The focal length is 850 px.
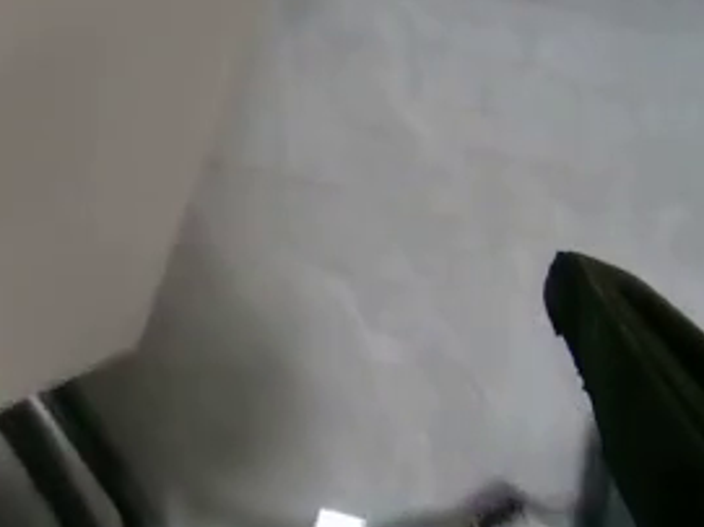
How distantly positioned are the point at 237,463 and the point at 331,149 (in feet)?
0.926

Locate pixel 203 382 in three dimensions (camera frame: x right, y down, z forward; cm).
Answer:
(-12.7, 10.3, 71.9)

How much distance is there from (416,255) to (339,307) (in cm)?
7.6

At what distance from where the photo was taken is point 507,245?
28.52 inches

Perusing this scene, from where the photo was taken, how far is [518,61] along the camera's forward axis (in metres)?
0.726

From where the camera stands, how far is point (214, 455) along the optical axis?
735 mm

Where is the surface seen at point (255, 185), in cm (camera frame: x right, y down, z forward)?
(-8.1, -6.4, 70.6)

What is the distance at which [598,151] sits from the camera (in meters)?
0.732

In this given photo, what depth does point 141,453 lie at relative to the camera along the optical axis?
2.418 feet

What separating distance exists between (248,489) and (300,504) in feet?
0.154

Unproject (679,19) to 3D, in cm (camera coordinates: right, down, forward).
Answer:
(25.0, -19.1, 73.8)

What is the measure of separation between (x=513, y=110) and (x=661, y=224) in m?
0.147

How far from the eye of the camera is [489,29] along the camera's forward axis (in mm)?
724

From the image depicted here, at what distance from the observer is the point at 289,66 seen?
2.323 feet

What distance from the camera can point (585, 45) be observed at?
2.404 ft

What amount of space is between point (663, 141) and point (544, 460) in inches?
10.71

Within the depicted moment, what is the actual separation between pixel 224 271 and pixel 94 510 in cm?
25.3

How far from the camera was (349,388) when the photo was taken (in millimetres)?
728
